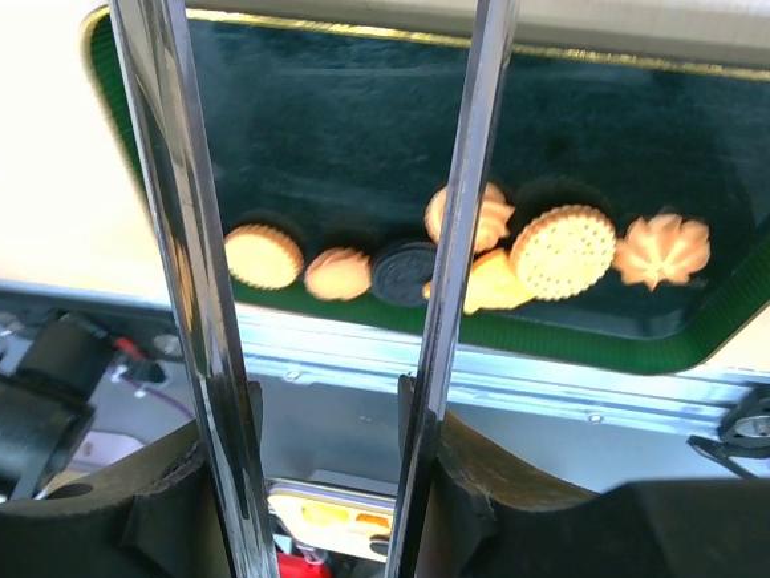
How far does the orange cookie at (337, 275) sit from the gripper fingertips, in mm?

154 millimeters

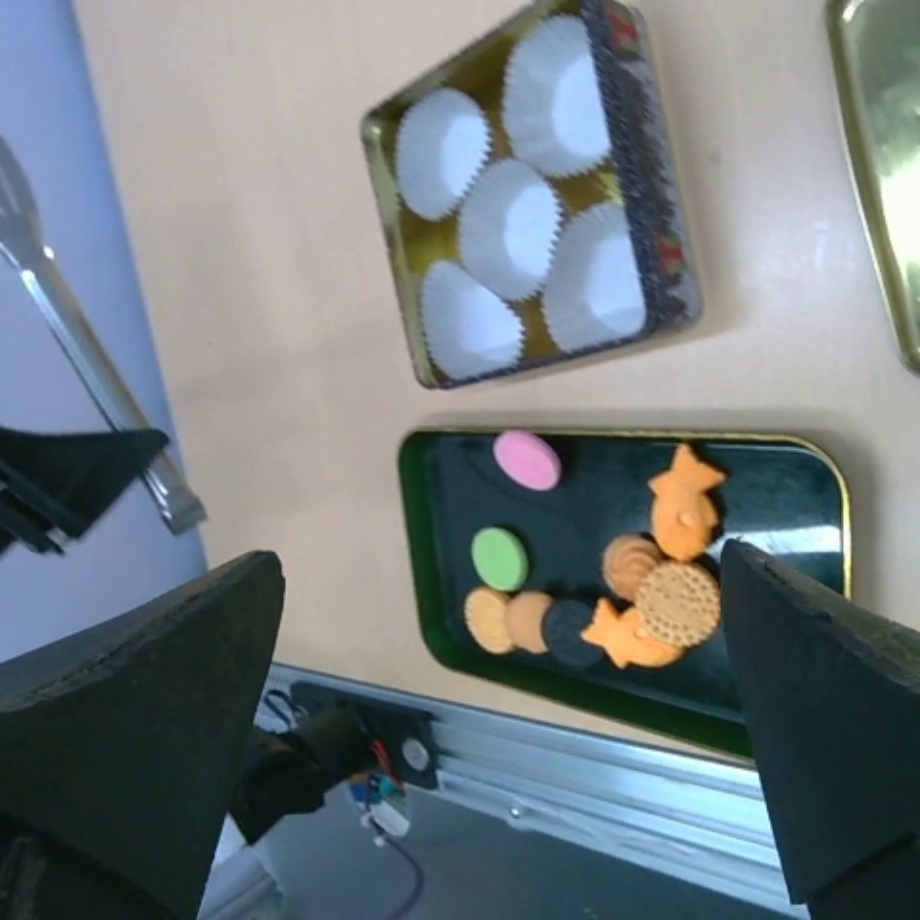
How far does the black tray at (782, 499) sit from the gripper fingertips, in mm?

274 millimeters

